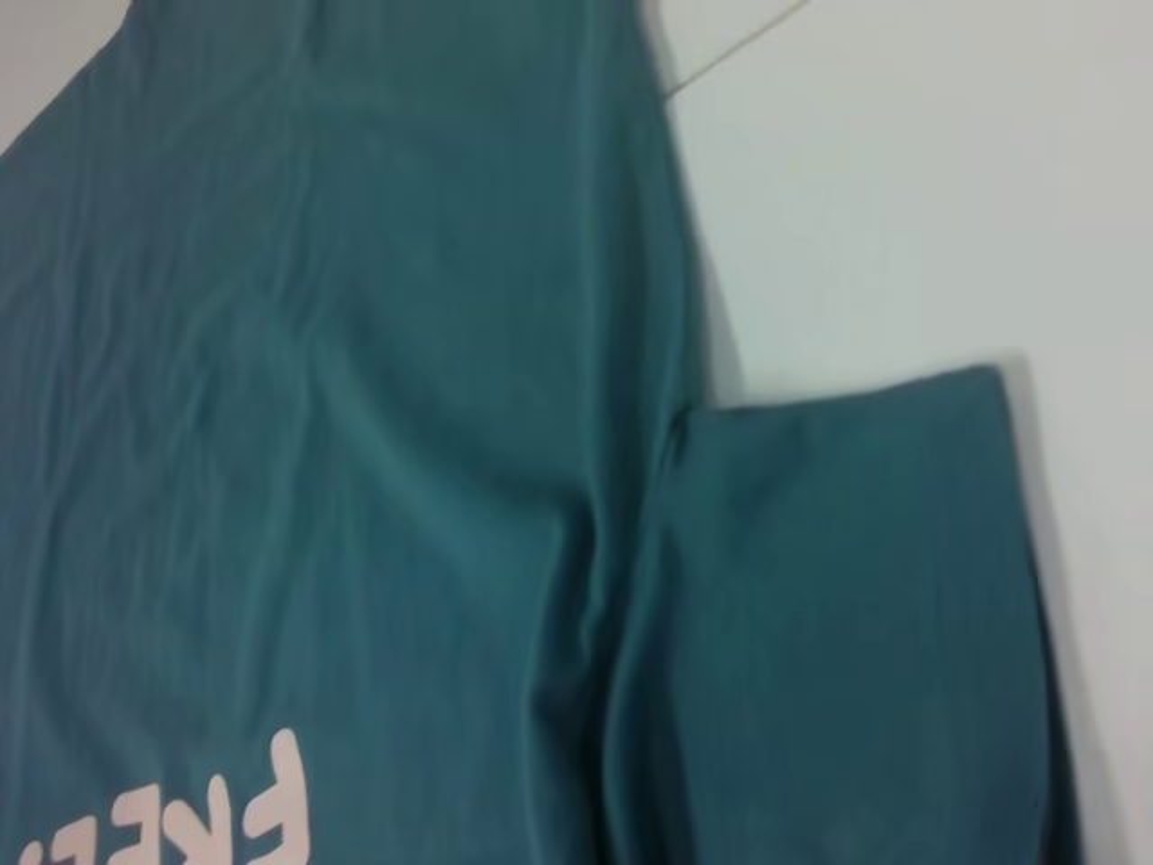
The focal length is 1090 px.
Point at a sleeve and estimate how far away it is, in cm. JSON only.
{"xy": [831, 692], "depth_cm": 24.1}
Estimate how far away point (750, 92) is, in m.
0.318
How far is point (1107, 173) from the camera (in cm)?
24.4
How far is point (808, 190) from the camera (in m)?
0.293
